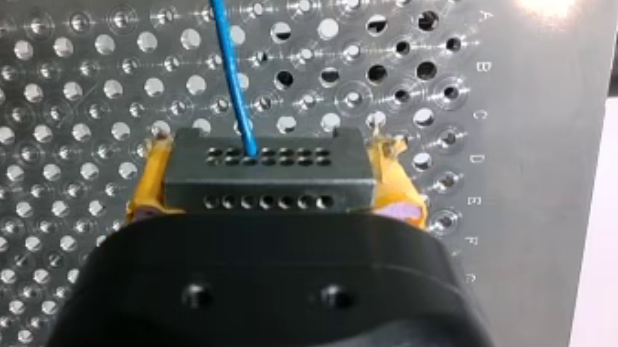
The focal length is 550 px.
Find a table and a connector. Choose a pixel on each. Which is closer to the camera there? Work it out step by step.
Table: pixel (2, 99), depth ≈ 26.7 cm
Connector: pixel (267, 189), depth ≈ 11.1 cm
Depths: 11.1 < 26.7
Answer: connector
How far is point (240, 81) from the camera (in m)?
0.245
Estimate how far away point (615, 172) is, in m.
0.269
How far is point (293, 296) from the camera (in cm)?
7.3
